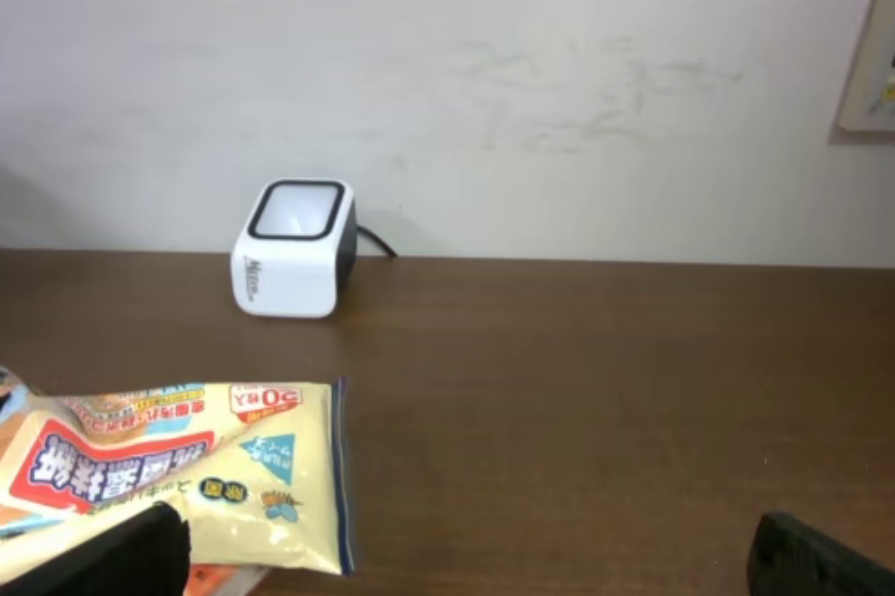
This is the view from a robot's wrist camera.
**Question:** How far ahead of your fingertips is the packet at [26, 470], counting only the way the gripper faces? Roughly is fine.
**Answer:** about 13 cm

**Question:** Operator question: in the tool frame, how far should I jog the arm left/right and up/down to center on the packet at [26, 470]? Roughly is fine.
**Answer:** 19 cm left, then 9 cm down

